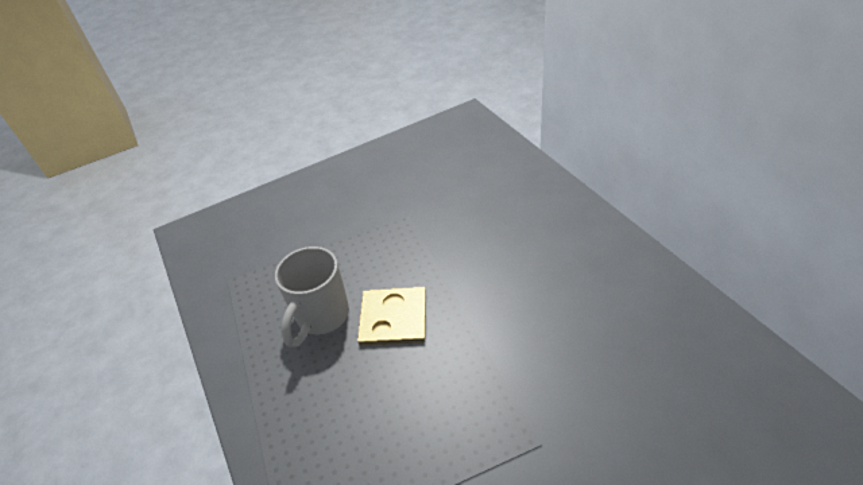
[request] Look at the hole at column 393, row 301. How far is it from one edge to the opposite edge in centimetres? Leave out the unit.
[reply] 2.8
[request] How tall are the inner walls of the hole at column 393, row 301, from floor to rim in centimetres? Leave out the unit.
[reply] 0.5
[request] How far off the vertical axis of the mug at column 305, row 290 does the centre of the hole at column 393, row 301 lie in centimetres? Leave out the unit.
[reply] 9.1
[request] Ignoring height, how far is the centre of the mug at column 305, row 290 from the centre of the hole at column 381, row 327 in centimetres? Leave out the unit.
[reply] 8.7
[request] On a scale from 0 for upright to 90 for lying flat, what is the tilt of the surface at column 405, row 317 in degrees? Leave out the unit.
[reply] 89
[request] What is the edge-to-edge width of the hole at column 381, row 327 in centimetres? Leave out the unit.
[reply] 2.4
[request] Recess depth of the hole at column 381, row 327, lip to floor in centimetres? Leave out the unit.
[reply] 0.7
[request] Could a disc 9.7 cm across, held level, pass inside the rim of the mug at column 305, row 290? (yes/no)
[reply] no
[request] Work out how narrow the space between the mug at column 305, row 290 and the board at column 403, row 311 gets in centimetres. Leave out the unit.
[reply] 1.7
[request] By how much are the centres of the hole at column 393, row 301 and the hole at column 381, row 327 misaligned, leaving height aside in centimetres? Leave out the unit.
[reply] 4.1
